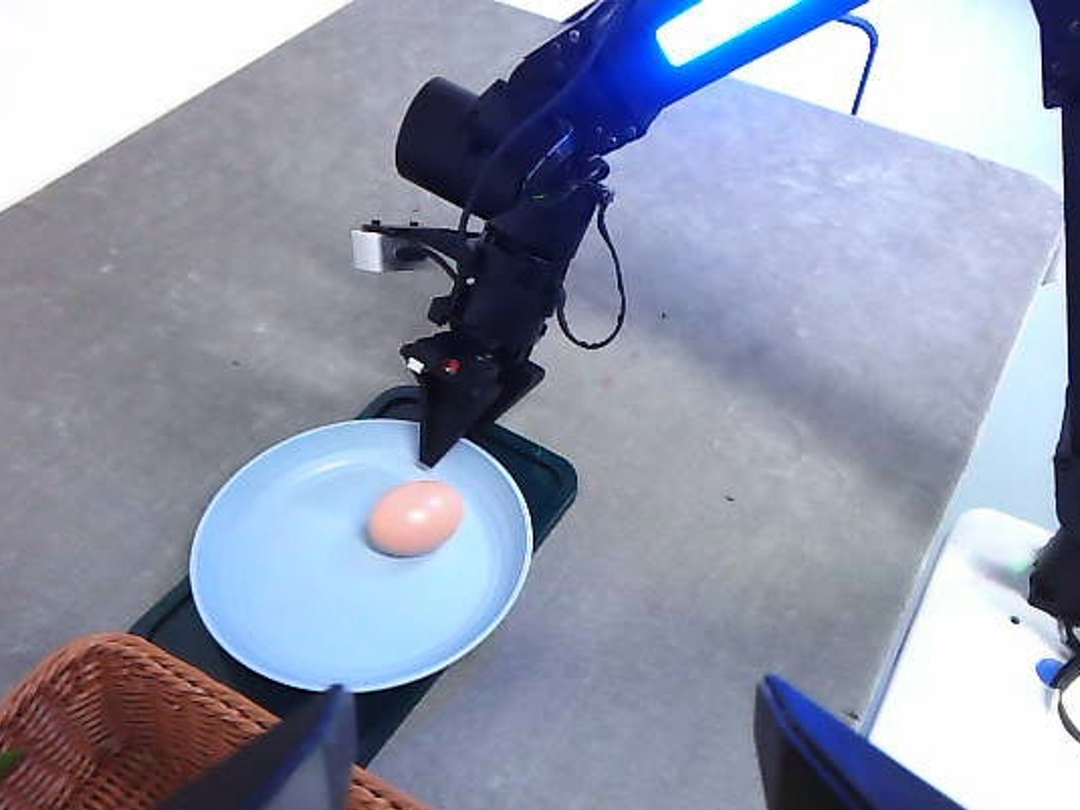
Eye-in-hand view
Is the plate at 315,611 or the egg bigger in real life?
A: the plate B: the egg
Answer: A: the plate
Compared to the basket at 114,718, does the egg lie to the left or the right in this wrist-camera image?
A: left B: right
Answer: B: right
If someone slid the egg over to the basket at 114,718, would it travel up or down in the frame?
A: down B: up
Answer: A: down
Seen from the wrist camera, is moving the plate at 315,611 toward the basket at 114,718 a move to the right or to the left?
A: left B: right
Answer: A: left
